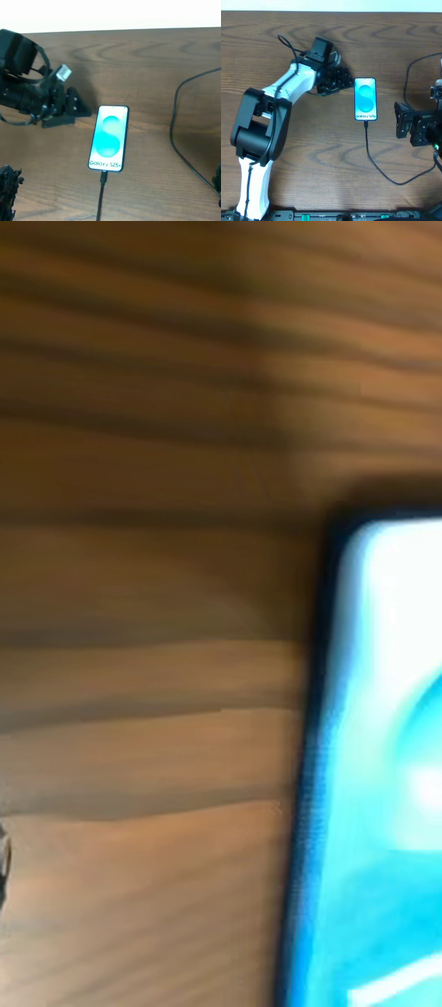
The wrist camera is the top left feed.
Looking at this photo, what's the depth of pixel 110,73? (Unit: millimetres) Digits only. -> 562
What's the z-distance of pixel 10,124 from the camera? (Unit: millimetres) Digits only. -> 533
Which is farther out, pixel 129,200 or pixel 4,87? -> pixel 129,200
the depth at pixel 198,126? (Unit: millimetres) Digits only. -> 447
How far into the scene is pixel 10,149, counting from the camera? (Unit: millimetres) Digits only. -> 496
